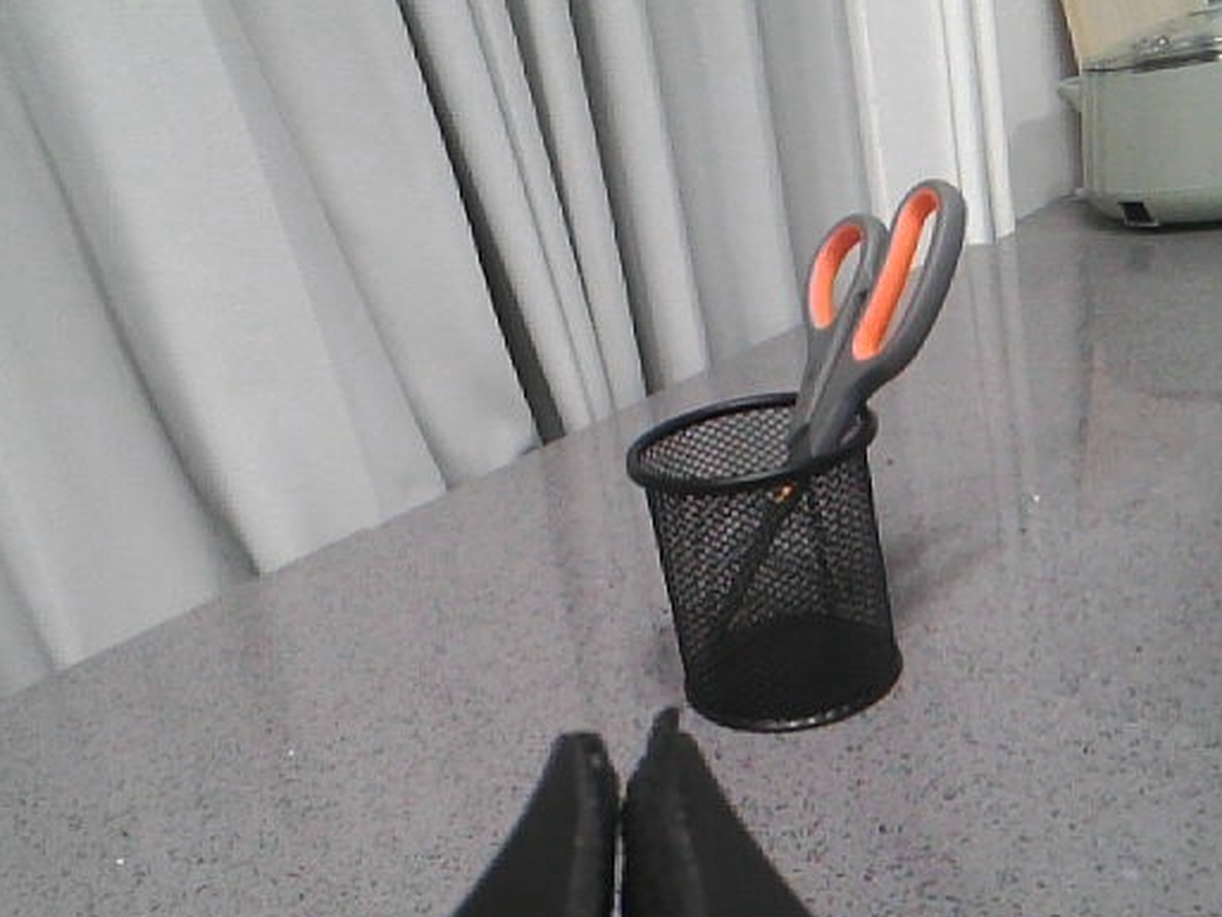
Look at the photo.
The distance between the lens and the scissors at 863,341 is 40.4cm.
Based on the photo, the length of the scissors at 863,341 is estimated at 10.9cm.
